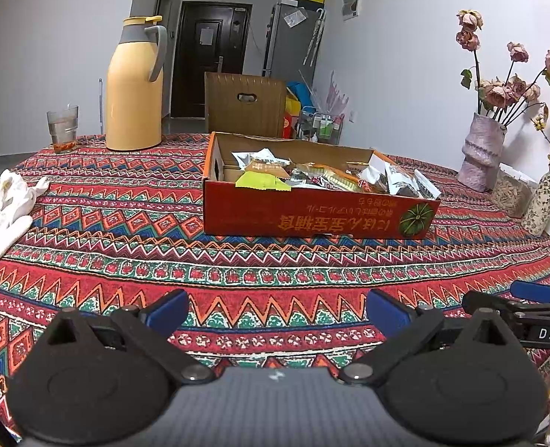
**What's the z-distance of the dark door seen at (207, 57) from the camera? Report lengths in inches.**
Approx. 158.5 inches.

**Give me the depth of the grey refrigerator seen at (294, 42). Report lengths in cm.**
Approx. 260.4 centimeters.

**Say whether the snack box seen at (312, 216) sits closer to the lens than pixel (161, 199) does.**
Yes.

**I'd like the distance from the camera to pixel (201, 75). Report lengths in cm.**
Approx. 418.4 centimeters.

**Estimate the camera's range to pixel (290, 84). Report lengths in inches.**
Approx. 104.5 inches.

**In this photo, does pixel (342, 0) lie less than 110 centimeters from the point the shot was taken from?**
No.

